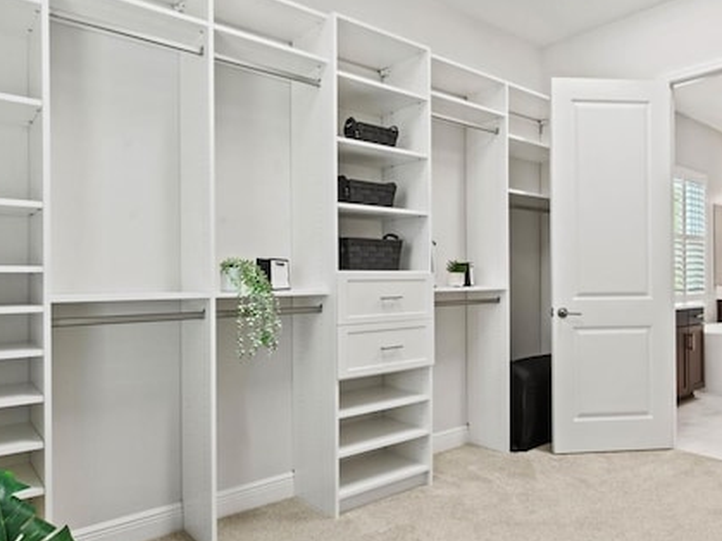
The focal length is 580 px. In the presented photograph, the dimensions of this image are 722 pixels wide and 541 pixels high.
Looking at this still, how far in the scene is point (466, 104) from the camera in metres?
3.25

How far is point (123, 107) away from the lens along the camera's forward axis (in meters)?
2.45

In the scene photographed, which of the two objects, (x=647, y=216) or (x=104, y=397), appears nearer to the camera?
(x=104, y=397)

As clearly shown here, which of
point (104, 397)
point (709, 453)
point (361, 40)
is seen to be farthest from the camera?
point (709, 453)

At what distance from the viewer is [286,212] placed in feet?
9.56

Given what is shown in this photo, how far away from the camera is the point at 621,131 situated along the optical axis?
3.55m

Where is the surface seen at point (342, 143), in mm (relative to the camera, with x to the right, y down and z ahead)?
(-85, -592, 2712)

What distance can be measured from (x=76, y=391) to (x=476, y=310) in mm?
2308

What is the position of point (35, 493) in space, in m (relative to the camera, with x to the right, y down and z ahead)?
(-1.01, 0.70, 1.87)

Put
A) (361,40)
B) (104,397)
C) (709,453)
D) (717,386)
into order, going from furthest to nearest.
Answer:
(717,386), (709,453), (361,40), (104,397)

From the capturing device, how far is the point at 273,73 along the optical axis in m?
2.61

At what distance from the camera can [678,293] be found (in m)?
5.75

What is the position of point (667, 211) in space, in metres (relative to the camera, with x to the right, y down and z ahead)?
(1.93, -0.37, 3.54)

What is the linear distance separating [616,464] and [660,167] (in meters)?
1.82

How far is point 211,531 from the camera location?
7.60 feet

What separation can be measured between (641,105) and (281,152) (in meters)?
2.30

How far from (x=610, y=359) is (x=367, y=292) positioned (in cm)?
177

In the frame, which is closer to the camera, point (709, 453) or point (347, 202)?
point (347, 202)

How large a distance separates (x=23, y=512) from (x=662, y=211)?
3.68 meters

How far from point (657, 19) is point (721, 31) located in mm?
428

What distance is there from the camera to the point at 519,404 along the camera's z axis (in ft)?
11.7

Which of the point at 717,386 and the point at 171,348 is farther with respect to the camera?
the point at 717,386

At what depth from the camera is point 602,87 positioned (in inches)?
140
